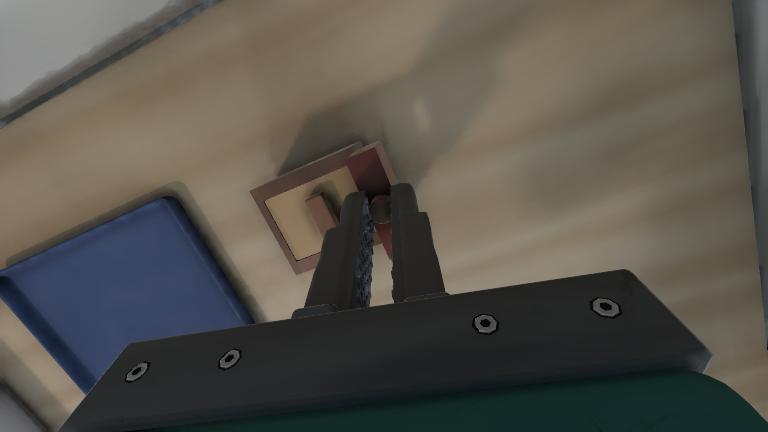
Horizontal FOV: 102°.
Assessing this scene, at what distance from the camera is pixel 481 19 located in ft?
0.663

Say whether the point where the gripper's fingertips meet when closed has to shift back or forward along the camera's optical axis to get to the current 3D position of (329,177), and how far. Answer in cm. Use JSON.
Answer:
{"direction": "forward", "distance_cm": 4.1}

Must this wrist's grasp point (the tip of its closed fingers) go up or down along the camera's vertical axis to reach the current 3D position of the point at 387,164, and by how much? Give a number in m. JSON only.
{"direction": "up", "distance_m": 0.024}

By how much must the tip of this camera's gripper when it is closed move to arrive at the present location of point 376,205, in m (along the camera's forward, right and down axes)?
(-0.008, -0.002, 0.000)

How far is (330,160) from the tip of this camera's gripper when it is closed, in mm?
57

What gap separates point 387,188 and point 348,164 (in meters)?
0.022

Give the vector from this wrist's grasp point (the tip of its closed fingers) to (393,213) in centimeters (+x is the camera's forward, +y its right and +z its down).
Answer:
(-2.9, 0.5, 0.4)

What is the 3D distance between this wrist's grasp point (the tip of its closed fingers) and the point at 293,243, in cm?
8.4

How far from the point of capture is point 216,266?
259 mm

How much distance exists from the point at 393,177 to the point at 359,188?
0.034 meters

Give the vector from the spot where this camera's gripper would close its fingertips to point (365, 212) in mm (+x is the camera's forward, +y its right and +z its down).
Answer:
(-15, -7, 4)

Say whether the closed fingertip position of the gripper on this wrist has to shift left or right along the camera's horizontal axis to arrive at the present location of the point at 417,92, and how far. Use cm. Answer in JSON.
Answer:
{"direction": "right", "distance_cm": 2.4}

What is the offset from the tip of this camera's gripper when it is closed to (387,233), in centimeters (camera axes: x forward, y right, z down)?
(0.7, 0.3, 1.4)

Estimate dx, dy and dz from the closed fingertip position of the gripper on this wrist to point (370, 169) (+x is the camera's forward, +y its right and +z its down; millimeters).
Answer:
(-3, -5, -17)

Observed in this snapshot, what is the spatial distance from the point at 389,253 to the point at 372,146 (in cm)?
5.5

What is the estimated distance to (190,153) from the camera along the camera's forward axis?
0.237m

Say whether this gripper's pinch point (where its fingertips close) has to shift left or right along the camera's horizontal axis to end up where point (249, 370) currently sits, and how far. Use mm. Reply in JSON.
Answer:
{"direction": "left", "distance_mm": 25}

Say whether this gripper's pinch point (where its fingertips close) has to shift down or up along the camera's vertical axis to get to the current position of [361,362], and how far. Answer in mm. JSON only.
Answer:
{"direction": "down", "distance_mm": 31}

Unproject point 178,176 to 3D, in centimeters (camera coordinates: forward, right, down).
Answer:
(24.3, -15.9, -3.1)

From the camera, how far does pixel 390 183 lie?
0.153 m
